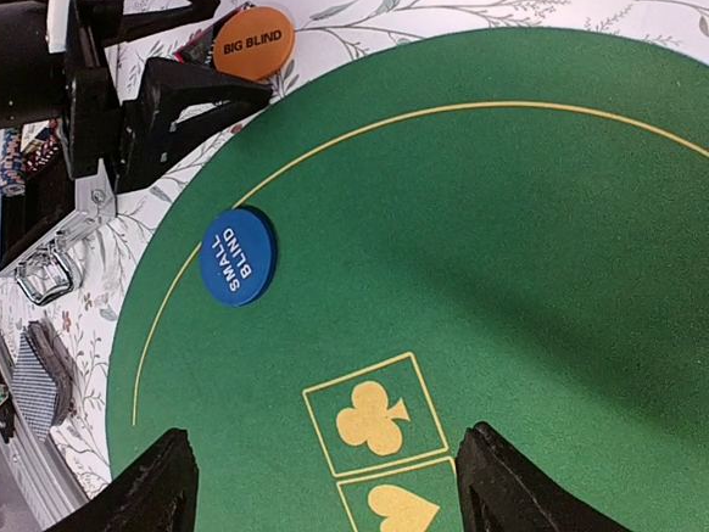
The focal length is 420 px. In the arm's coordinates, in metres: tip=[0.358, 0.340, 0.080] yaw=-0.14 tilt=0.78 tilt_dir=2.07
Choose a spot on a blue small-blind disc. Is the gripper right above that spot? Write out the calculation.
Blue small-blind disc: at (239, 242)
Going straight down, the gripper lands at: (415, 394)
Gap right in the picture ≈ -0.083 m
Gap up in the picture ≈ 0.068 m
Picture right, in the arm's axes = (cos(yaw), sin(yaw)) = (cos(-0.14), sin(-0.14)) = (0.990, -0.140)
Picture up, in the arm's axes = (-sin(yaw), cos(yaw)) = (0.140, 0.990)
Move = gap right × picture right + gap up × picture up = -0.083 × (0.990, -0.140) + 0.068 × (0.140, 0.990) = (-0.073, 0.079) m
Target = tip + move = (0.358, 0.340) + (-0.073, 0.079) = (0.285, 0.419) m
Length of the move = √((-0.073)² + 0.079²) = 0.108 m
Lined up (within 0.02 m)? 0.108 ≥ 0.02, so no
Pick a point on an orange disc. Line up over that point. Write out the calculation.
Orange disc: at (252, 48)
Going straight down, the gripper lands at: (415, 394)
Gap right in the picture ≈ -0.074 m
Gap up in the picture ≈ 0.173 m
Picture right, in the arm's axes = (cos(yaw), sin(yaw)) = (cos(-0.14), sin(-0.14)) = (0.990, -0.140)
Picture up, in the arm's axes = (-sin(yaw), cos(yaw)) = (0.140, 0.990)
Move = gap right × picture right + gap up × picture up = -0.074 × (0.990, -0.140) + 0.173 × (0.140, 0.990) = (-0.049, 0.182) m
Target = tip + move = (0.358, 0.340) + (-0.049, 0.182) = (0.309, 0.522) m
Length of the move = √((-0.049)² + 0.182²) = 0.188 m
Lined up to begin with (within 0.02 m)? 0.188 ≥ 0.02, so no
